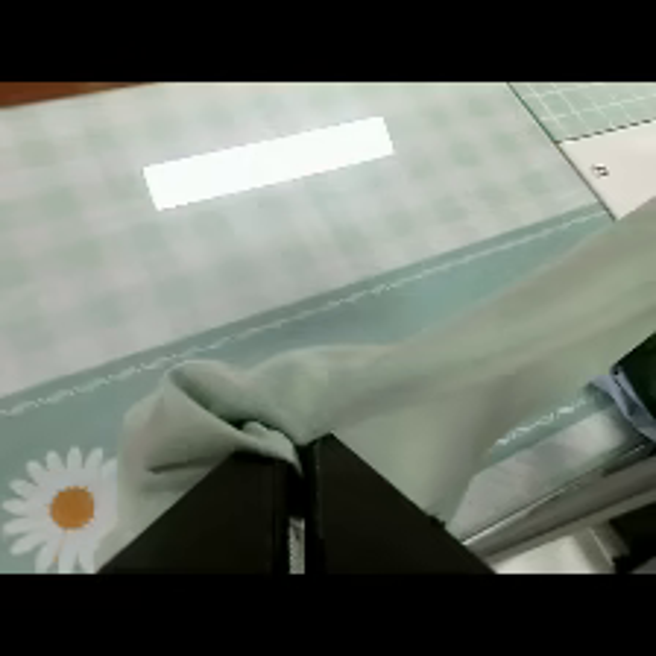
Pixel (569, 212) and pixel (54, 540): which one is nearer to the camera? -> pixel (54, 540)
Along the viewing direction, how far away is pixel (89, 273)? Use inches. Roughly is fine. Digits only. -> 29
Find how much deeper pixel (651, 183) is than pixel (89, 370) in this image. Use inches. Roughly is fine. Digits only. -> 13
